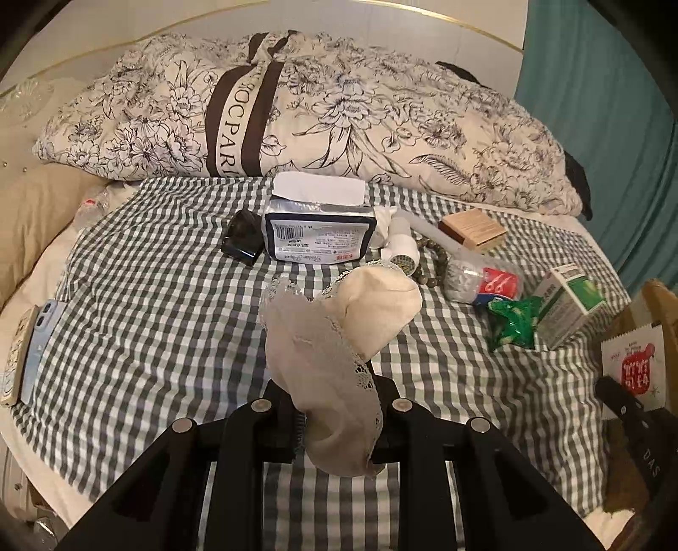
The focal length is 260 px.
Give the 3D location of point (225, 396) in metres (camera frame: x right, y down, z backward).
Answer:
(-0.085, 0.088, -0.191)

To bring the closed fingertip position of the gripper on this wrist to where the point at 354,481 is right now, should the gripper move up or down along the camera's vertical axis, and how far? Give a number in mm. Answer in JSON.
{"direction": "down", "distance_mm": 108}

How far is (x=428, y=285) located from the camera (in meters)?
0.295

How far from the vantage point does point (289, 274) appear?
0.949ft

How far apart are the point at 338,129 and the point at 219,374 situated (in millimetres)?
409

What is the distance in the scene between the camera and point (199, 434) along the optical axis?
0.216 ft

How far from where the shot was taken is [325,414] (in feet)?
0.236

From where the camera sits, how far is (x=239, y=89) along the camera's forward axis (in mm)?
362

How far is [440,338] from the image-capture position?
0.244m

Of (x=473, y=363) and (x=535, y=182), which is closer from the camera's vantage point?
(x=473, y=363)

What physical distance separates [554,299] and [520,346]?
0.071 meters

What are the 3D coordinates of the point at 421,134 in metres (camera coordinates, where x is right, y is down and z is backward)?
(0.169, -0.286, -0.397)

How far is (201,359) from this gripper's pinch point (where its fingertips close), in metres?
0.146

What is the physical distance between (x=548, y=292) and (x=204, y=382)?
1.248ft

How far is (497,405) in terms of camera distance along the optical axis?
0.195m

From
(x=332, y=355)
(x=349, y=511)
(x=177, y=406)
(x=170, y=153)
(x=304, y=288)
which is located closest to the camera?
(x=332, y=355)

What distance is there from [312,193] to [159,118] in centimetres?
41.1

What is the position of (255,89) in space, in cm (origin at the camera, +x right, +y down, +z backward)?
(-14.2, -38.6, -37.7)

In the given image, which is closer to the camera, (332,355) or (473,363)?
(332,355)

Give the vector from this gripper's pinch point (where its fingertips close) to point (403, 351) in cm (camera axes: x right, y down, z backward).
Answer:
(6.9, 2.2, -10.3)

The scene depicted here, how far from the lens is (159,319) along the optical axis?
23.8cm

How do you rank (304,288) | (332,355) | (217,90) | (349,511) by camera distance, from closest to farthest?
(332,355), (349,511), (304,288), (217,90)

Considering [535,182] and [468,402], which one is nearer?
[468,402]

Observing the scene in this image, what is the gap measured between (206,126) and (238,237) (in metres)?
0.292

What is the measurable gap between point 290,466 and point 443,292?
24.6 centimetres

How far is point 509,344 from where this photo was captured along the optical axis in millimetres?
242

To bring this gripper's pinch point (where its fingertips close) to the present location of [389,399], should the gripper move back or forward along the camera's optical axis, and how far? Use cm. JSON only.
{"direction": "back", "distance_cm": 4.8}
